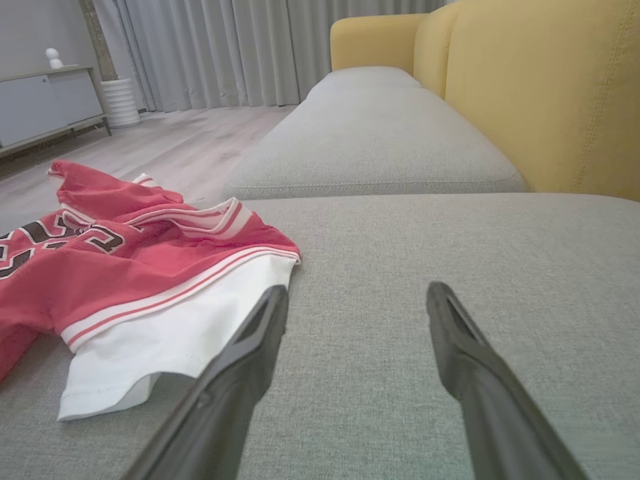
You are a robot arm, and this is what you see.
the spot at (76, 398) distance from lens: 19 cm
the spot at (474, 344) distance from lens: 8 cm
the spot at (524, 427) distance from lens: 6 cm
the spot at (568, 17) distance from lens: 52 cm
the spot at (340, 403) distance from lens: 18 cm
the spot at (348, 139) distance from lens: 72 cm
